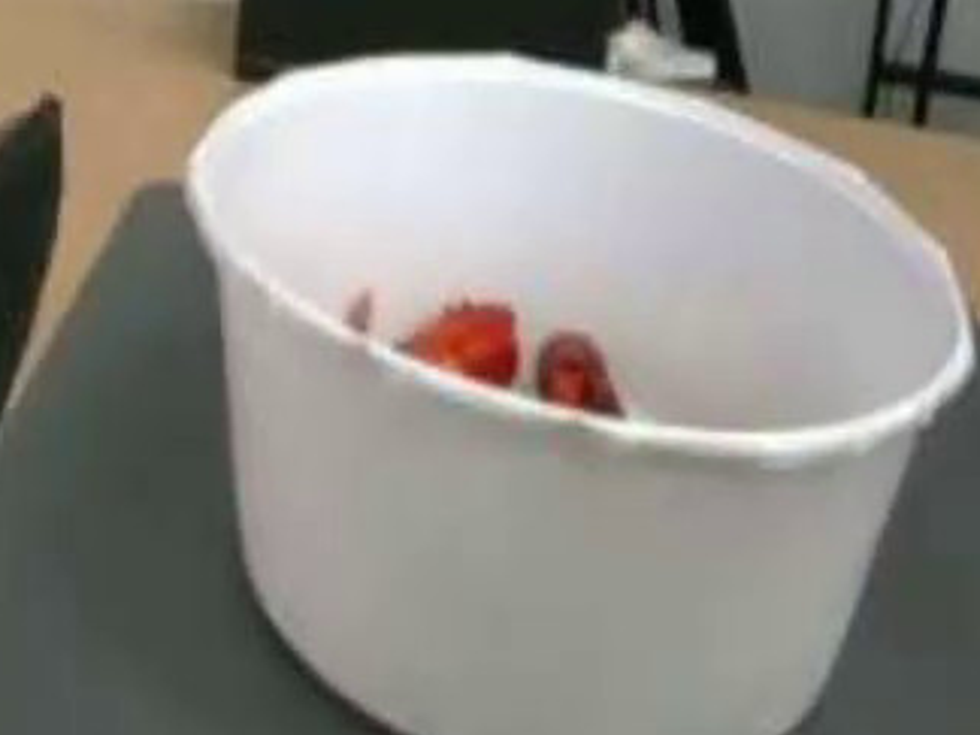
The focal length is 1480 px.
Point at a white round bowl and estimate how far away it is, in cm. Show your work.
Position in the image: (585, 603)
Opposite edges: (213, 259), (869, 563)
Size in pixels = sqrt((869 - 213)^2 + (563 - 259)^2) = 723 px
Physical size: about 18.8 cm
Depth = focal length * physical size / size in pixels = 1480 * 18.8 / 723 = 38.5 cm
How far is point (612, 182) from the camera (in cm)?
55.0
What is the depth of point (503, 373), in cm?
53.8
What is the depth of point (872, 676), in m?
0.46
